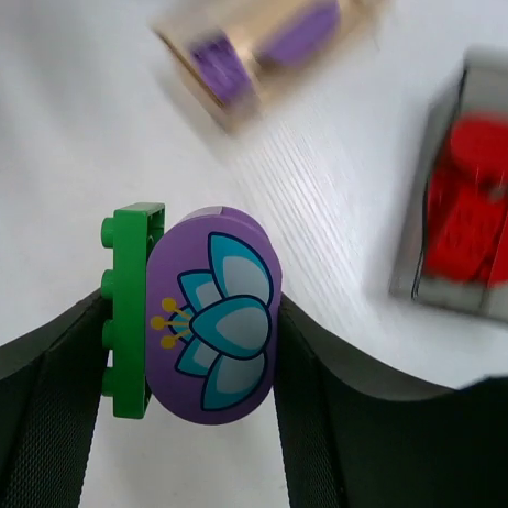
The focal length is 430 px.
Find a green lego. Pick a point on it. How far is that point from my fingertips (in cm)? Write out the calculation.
Where the fingertips would meet: at (189, 298), depth: about 14.9 cm
Green lego: at (133, 230), depth: about 12.0 cm
Forward = object depth - fingertip depth = 12.0 - 14.9 = -2.9 cm
Right of the fingertips: about -1.4 cm
Down from the fingertips: about -2.2 cm
Straight-line distance = sqrt(forward^2 + right^2 + down^2) = sqrt((-2.9)^2 + (-1.4)^2 + (-2.2)^2) = 3.9 cm
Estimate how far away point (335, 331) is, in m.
0.331
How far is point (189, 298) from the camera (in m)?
0.121
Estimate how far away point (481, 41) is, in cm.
34.3
